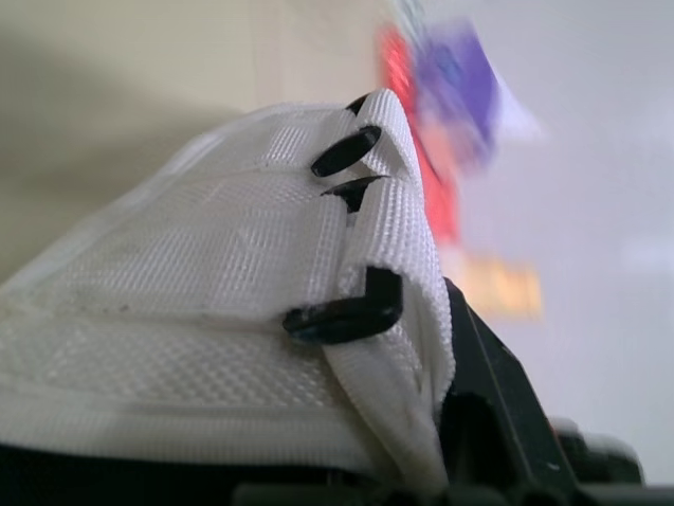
How far off is the strap @ <242, 317> from whoever took this picture, in centimeters? Roughly is fine. -> around 6 centimeters
camera-to-point <279, 152> minus camera-to-point <289, 353>, in centimeters? Roughly is fine. -> around 4 centimeters
Checking: how far is point <214, 241> from my camera right now, in centimeters? Roughly is fine. -> around 7 centimeters
What's the straight distance from the strap @ <242, 317> over to point <162, 206>, in centimeters? Roughly is fine. -> around 4 centimeters
How far back from the lens is point <296, 202>, in centimeters? Roughly is fine. -> around 8 centimeters
From where the camera sits, does point <162, 206> lie nearer than point <176, 346>? Answer yes or no. -> no
I'd like the distance from the camera to point <357, 358>. Report lengths in centimeters. Roughly is fine. -> around 6 centimeters
I need the actual distance from point <289, 353> to point <357, 358>, not the on-screen one. Report lengths in centimeters. Roughly is fine. -> around 1 centimeter
